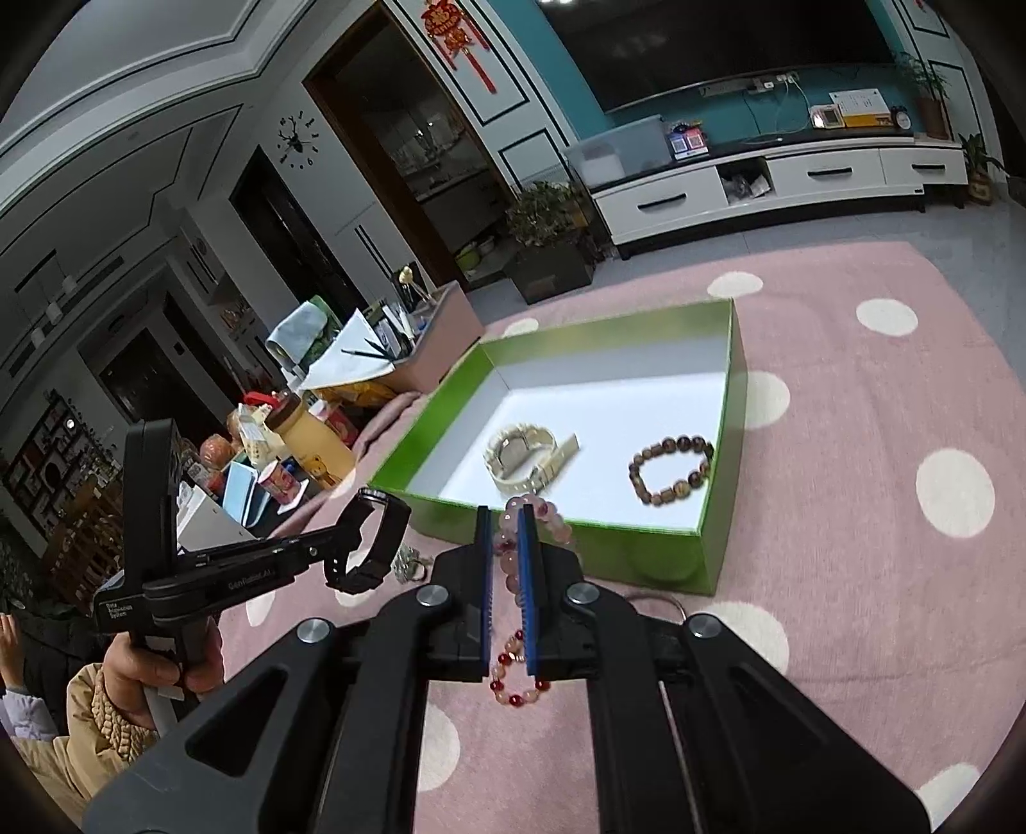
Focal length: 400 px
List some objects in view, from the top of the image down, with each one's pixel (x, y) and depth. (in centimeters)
1. green potted plant: [558, 255], 173.2 cm
2. green box: [622, 384], 37.3 cm
3. white wristwatch: [515, 444], 34.8 cm
4. yellow bottle: [316, 448], 49.5 cm
5. brown bead bracelet: [681, 489], 24.3 cm
6. silver ring: [408, 565], 32.3 cm

